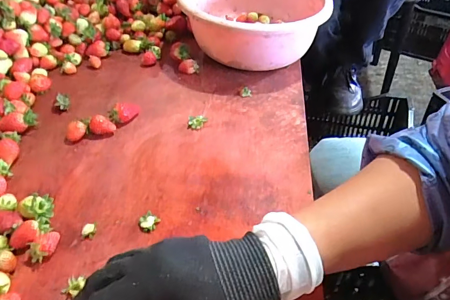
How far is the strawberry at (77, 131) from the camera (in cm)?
49.4
